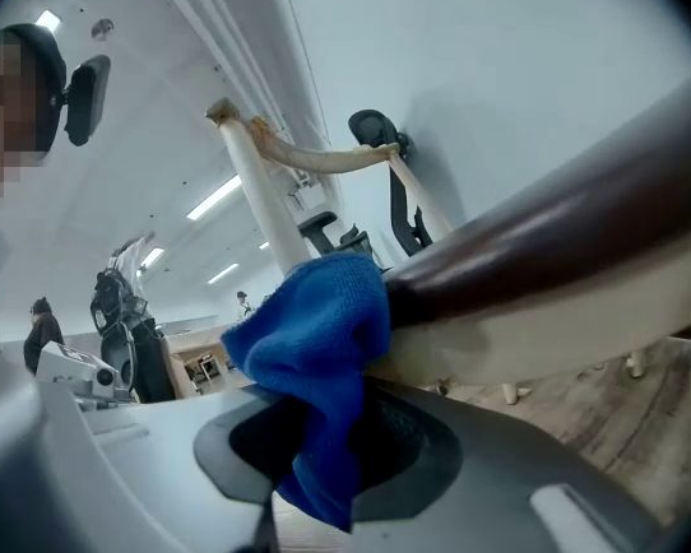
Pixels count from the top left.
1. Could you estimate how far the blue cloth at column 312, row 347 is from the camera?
6.9 centimeters
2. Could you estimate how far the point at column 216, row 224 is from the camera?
403.5 centimeters
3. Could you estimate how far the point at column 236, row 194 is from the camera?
364.8 centimeters
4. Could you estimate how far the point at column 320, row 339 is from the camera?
7.0 centimeters
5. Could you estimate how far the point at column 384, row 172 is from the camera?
131.4 centimeters
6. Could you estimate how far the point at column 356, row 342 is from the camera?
7.8 centimeters
